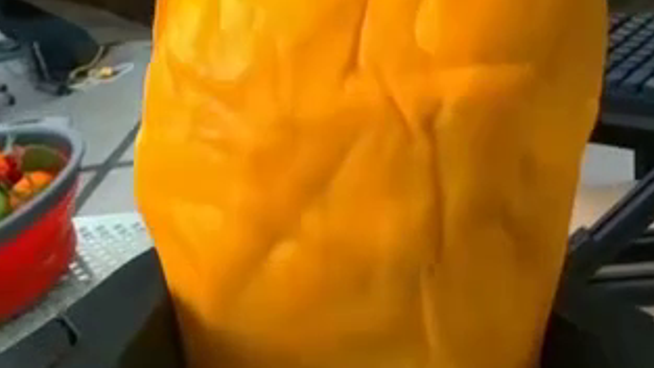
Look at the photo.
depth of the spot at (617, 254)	52 cm
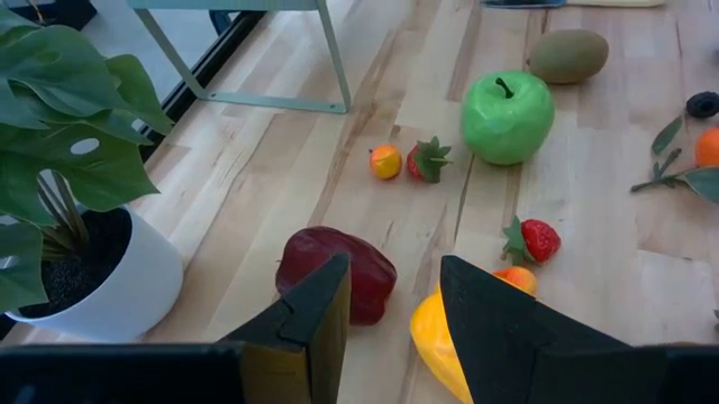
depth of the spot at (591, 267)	27 cm
